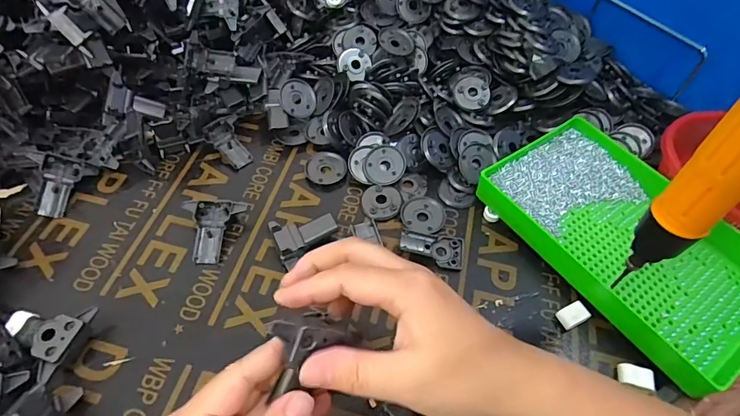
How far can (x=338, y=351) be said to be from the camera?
234mm

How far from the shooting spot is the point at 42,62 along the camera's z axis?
0.42m

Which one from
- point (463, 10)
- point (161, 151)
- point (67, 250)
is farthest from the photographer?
point (463, 10)

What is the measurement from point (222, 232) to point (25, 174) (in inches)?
8.15

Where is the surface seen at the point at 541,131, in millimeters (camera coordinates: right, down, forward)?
(192, -86, 497)

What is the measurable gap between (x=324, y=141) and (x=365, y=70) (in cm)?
9.8

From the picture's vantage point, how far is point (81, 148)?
0.45 metres

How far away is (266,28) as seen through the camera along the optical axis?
1.726 feet

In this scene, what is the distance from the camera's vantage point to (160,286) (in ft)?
1.26

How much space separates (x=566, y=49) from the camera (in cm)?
50.0

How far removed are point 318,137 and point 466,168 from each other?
6.34 inches

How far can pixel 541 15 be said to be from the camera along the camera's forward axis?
0.50 metres

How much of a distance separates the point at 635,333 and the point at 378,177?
26.2 centimetres

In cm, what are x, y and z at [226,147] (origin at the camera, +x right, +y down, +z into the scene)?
(-15.1, -6.3, 46.6)

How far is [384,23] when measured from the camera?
544mm

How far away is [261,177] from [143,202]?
11.5 cm

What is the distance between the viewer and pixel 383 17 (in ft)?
1.79

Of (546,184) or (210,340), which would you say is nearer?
(210,340)

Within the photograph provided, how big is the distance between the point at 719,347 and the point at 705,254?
9.2 centimetres

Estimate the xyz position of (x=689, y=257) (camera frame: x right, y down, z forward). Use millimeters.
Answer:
(294, 45, 409)

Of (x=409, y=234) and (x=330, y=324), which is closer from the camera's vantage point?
(x=330, y=324)

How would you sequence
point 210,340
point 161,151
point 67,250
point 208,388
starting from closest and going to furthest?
point 208,388, point 210,340, point 67,250, point 161,151

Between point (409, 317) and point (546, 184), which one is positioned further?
point (546, 184)
